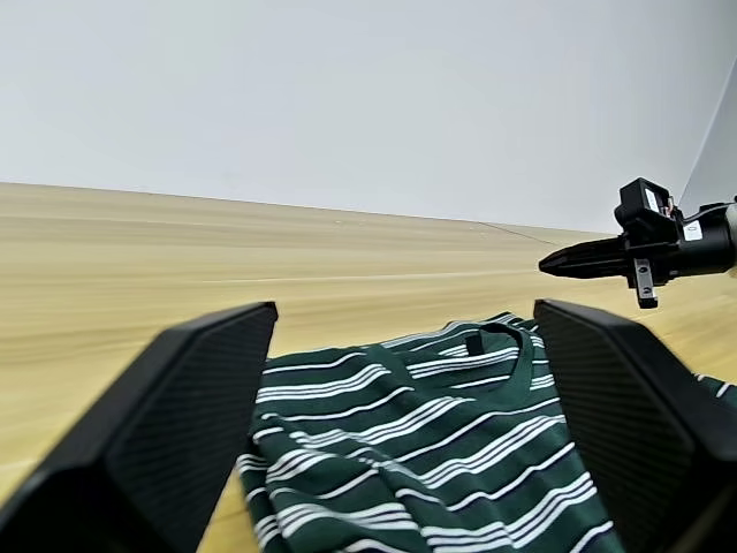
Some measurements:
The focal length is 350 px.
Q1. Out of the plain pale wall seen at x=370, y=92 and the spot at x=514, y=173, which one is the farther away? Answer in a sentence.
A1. It would be the spot at x=514, y=173.

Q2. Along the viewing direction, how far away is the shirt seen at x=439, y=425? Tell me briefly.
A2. Looks like 0.216 metres.

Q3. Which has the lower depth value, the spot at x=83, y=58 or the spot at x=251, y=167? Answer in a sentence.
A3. The spot at x=83, y=58 is nearer.

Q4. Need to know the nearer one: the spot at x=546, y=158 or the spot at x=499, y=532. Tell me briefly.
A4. The spot at x=499, y=532.

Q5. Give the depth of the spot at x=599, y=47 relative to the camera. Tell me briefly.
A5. About 0.801 metres from the camera.

